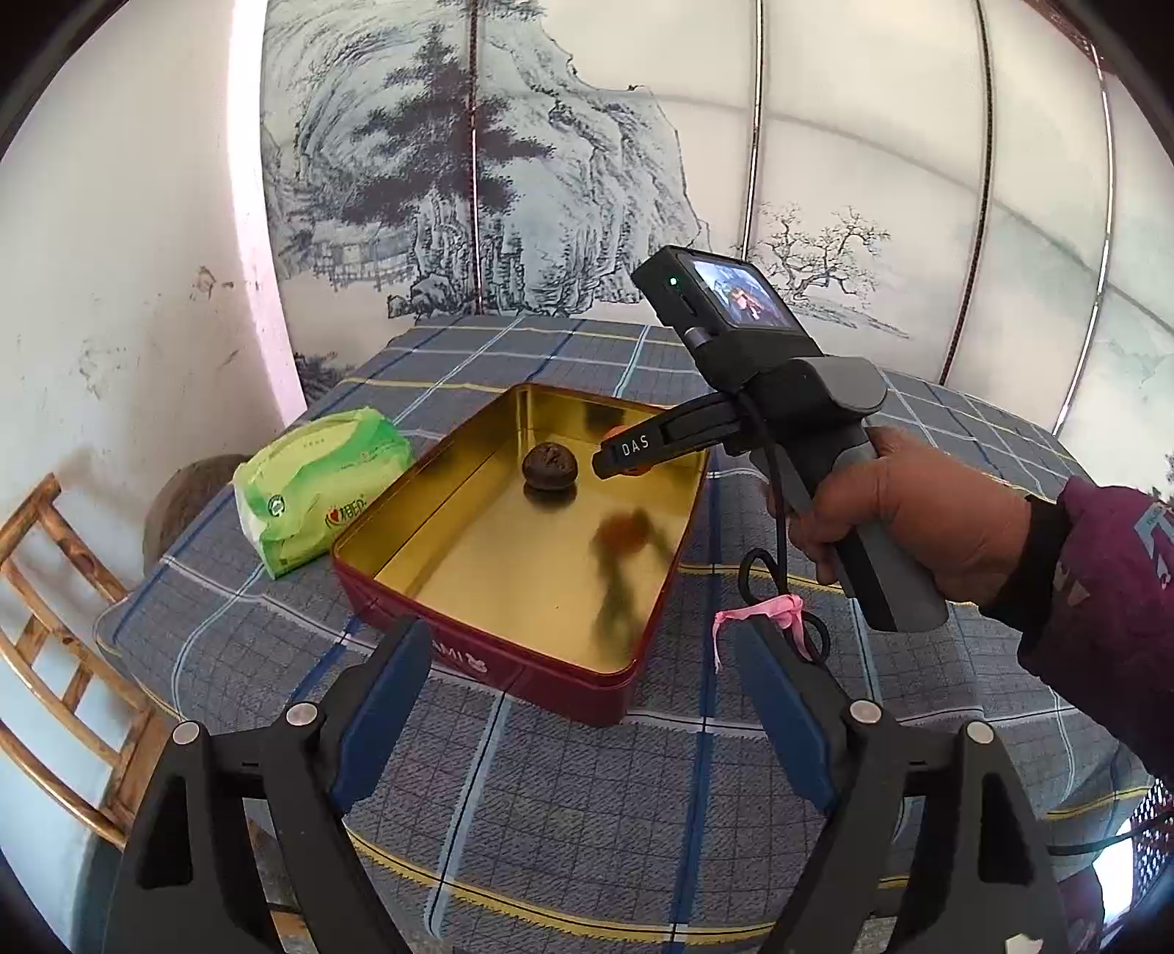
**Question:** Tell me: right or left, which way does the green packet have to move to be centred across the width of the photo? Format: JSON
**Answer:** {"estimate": "right"}

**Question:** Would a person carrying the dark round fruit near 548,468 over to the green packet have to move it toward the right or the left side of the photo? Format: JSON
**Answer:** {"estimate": "left"}

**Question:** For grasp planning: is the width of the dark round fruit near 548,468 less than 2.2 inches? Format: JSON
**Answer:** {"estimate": true}

